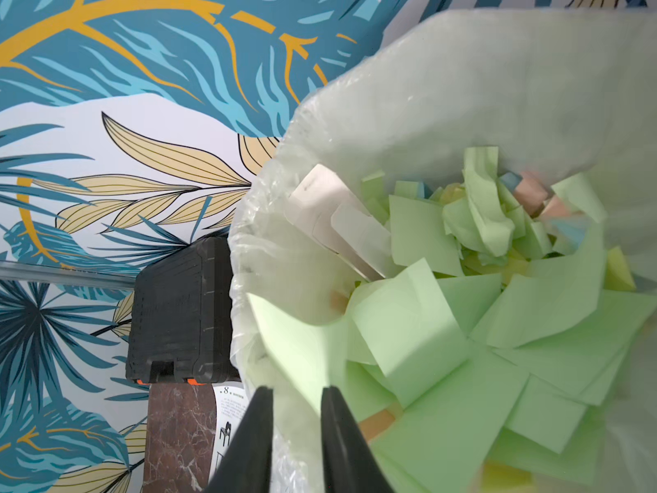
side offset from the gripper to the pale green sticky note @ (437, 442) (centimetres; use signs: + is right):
+6.7
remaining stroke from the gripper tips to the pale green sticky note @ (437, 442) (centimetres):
1.6
